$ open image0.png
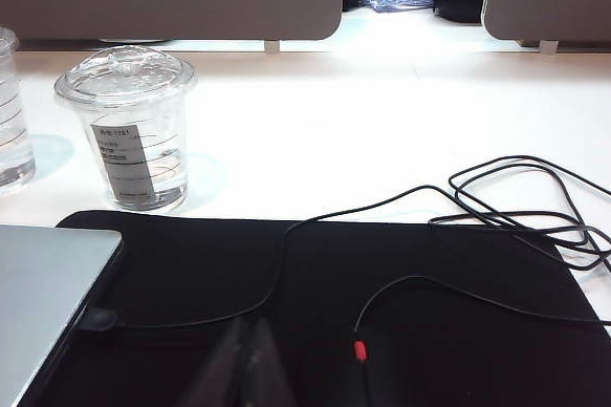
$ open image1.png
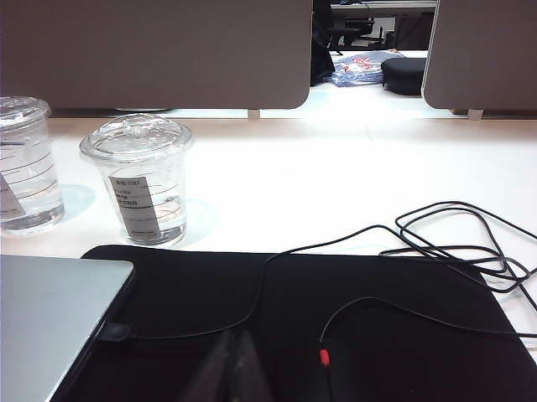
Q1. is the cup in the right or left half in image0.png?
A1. left

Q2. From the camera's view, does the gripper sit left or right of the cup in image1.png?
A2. right

